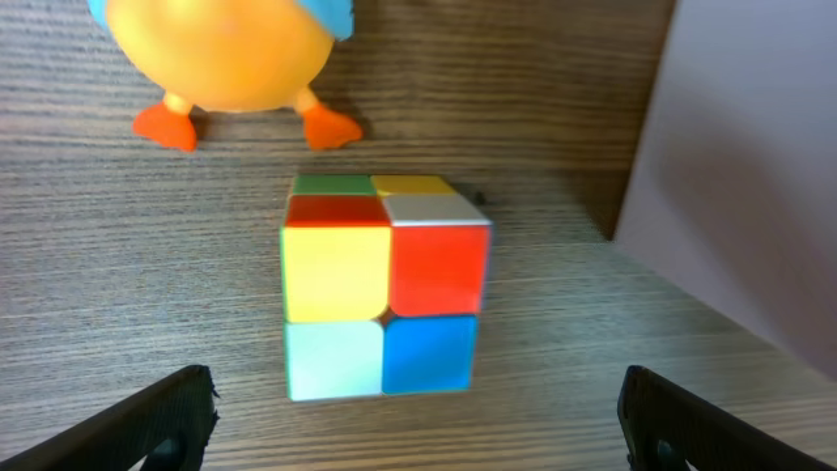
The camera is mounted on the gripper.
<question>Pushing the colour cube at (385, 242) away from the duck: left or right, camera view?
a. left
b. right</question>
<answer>b</answer>
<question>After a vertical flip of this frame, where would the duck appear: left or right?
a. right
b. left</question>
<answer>b</answer>
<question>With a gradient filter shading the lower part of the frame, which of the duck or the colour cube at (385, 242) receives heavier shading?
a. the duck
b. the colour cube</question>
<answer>b</answer>
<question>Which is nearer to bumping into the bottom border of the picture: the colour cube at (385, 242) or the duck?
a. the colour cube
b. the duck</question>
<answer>a</answer>
